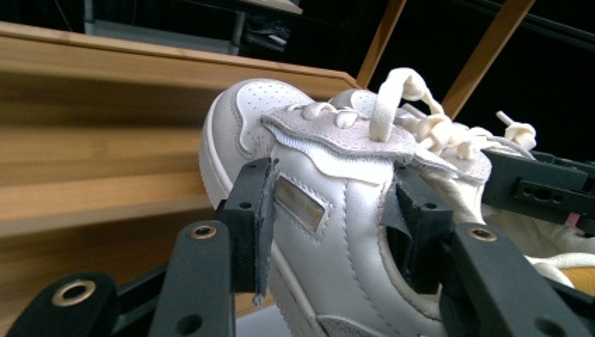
What is the distance between the camera and the spot at (x=38, y=209), in inches?
5.4
Who's farther from the camera here, the spot at (x=264, y=98) or the spot at (x=135, y=252)?
spot at (x=135, y=252)
Looking at this photo, what's the depth of the spot at (x=73, y=219), in inches?
5.6
Which has the lower depth value, the spot at (x=413, y=157) or the spot at (x=237, y=209)?
spot at (x=237, y=209)
From where this photo was taken, how far away is the spot at (x=351, y=150), in inches?
3.7
